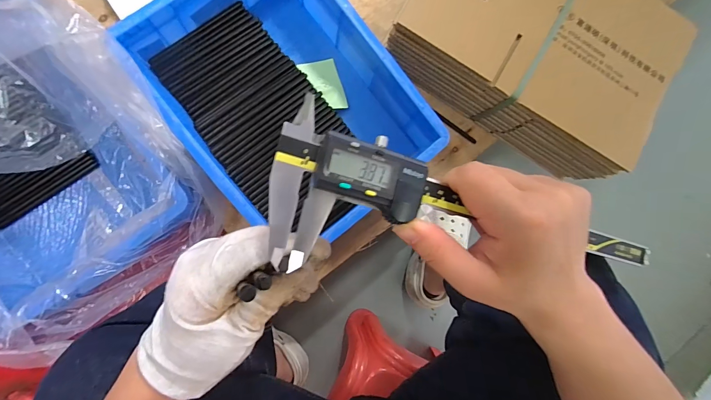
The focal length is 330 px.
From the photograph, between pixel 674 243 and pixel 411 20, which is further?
pixel 674 243

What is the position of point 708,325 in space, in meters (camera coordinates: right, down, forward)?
(0.874, 0.311, 0.811)

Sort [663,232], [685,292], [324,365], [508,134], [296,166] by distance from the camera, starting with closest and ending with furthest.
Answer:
1. [296,166]
2. [508,134]
3. [324,365]
4. [685,292]
5. [663,232]

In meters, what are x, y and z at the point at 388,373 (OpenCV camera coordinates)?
(0.054, 0.285, 0.539)

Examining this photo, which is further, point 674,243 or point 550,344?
point 674,243

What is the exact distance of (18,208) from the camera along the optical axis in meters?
0.547

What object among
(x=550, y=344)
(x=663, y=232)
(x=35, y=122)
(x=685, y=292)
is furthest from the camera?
(x=663, y=232)

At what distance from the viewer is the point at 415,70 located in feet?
1.815

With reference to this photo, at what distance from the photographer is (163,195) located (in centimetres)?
45.1

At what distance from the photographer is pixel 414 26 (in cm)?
47.0

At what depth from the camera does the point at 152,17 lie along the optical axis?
453 mm

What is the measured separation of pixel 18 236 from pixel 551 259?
29.77 inches

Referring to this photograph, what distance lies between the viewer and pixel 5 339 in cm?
42.3

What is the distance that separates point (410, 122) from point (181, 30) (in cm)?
38.4

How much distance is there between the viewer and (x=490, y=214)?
0.542 feet

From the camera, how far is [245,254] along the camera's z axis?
0.562ft

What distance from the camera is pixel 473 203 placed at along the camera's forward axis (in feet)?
0.560

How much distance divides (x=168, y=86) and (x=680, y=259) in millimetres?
1299

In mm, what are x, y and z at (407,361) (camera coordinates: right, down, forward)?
(87, 273, 553)

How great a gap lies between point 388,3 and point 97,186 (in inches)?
23.95

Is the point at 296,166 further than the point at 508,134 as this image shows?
No

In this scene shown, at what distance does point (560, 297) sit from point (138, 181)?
627mm

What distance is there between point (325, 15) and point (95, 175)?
1.554 ft
